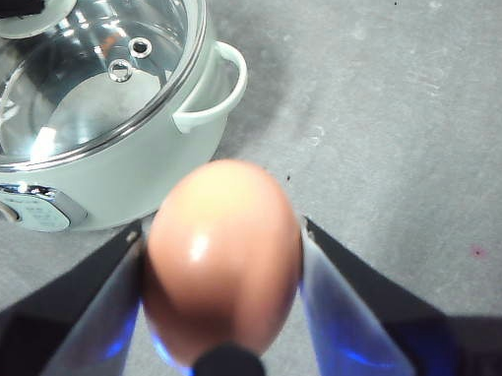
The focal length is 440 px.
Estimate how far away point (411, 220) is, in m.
0.368
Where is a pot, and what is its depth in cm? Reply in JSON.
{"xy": [70, 112], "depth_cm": 43.2}
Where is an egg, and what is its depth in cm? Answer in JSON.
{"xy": [223, 255], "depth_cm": 10.2}
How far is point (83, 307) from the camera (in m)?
0.082
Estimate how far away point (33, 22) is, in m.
0.300
